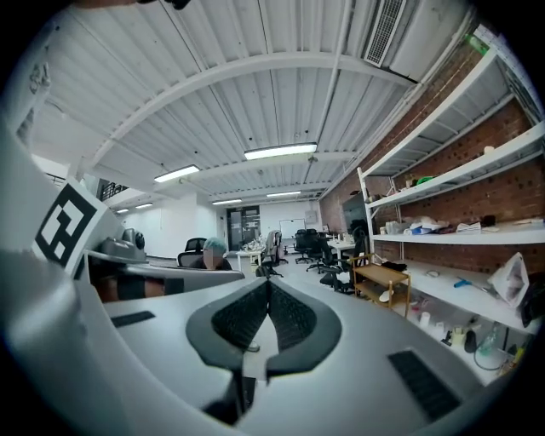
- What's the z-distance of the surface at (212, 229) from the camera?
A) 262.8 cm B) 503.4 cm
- B
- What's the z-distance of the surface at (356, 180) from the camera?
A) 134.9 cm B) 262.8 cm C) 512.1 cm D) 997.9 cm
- B
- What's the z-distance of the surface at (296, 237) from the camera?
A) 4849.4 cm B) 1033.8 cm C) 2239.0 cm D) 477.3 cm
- D
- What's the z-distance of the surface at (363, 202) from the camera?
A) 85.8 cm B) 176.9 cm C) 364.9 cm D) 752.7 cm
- B
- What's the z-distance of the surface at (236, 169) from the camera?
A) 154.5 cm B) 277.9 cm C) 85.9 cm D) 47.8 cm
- B
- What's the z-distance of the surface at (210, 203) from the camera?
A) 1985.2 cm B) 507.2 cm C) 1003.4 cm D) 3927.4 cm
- B
